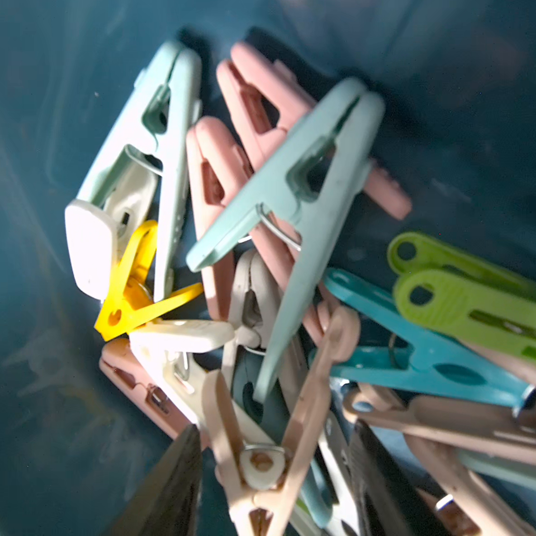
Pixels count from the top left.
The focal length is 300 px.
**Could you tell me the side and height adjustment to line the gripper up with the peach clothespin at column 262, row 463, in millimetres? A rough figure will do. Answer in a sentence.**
For the TCP to aim directly at the peach clothespin at column 262, row 463, the required in-plane correction is 4 mm left and 0 mm down.

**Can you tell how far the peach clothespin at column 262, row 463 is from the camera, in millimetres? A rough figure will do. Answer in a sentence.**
From where the picture was taken, the peach clothespin at column 262, row 463 is about 89 mm away.

